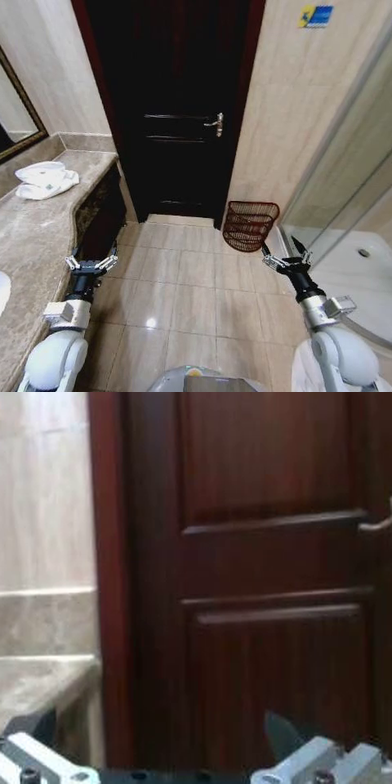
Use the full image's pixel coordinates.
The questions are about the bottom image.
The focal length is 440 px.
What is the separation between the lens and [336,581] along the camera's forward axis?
1.094 metres

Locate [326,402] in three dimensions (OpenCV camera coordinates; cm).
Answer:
(30.5, -33.2, 107.9)

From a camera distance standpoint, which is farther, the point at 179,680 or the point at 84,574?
the point at 179,680

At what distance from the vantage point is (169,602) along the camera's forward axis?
1.119m

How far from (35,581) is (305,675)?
67.8 cm

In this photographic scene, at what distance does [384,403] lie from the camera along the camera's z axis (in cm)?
106.8

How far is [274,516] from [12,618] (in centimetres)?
66.5

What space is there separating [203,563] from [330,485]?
330 mm

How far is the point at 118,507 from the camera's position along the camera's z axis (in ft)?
3.305

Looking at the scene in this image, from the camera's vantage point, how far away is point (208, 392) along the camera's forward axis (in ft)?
3.596

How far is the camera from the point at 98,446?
3.258ft

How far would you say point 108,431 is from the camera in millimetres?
993

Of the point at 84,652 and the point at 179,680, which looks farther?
the point at 179,680

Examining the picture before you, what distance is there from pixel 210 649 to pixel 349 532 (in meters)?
0.391

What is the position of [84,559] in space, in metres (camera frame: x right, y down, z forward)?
(-0.268, -0.051, 1.020)

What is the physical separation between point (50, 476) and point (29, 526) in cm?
10.6

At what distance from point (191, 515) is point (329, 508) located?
327mm

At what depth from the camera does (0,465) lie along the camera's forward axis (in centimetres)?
103.4

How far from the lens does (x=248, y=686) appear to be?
44.00 inches

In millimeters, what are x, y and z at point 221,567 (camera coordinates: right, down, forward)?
(59, -39, 1110)
